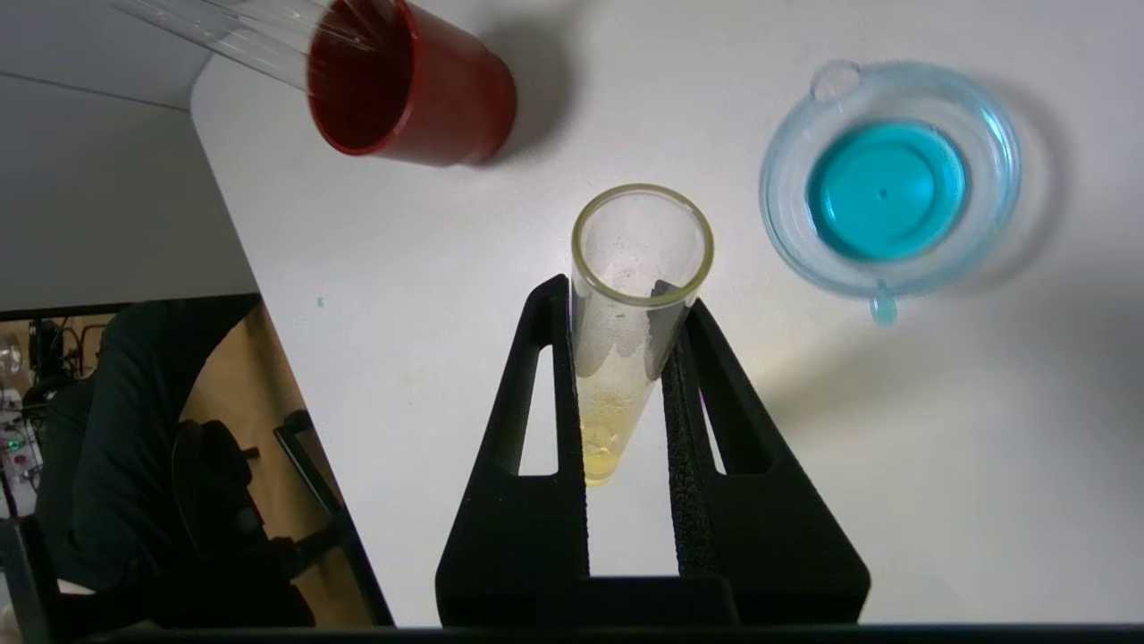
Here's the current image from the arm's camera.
**Question:** Width across the container, please. Roughly is fine.
**Answer:** 10 cm

**Question:** At what distance from the camera does the dark red cup appear? Roughly is fine.
**Answer:** 27 cm

**Question:** Please compute the straight-line distance between the dark red cup @ (429, 81) and the container @ (997, 152). Roughly is fine.
**Answer:** 25 cm

